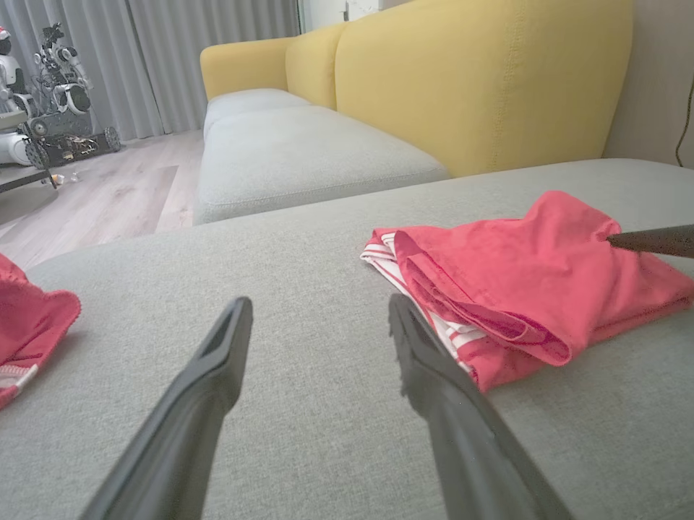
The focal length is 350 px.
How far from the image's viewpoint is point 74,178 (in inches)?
85.04

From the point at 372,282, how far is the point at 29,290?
0.921ft

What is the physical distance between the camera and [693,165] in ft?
2.20

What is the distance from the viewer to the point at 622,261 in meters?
0.29

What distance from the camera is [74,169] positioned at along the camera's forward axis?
2415 mm

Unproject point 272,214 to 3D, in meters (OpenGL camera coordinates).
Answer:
(-0.108, 0.067, -0.513)

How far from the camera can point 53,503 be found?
17.5cm

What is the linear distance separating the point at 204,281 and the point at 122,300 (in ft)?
0.27

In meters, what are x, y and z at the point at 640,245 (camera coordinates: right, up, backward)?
(0.223, 0.011, -0.280)

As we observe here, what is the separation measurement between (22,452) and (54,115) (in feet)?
11.17

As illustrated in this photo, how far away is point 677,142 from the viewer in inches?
26.89

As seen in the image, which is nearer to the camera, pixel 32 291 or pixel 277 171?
pixel 32 291

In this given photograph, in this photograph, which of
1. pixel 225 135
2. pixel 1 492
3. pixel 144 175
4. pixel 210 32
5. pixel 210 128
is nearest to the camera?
pixel 1 492

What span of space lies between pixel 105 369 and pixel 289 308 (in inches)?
5.89

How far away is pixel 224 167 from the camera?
800 millimetres

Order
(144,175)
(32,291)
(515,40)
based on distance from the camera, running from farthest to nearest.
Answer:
(144,175)
(515,40)
(32,291)

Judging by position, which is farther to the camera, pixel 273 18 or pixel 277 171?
pixel 273 18

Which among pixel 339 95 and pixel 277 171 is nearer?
pixel 277 171

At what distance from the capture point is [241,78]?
8.453ft

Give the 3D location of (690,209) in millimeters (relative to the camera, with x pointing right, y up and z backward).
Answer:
(404, 59, -432)

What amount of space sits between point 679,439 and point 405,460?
170 millimetres

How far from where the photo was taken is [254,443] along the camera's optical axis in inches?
8.07

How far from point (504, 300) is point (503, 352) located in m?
0.04
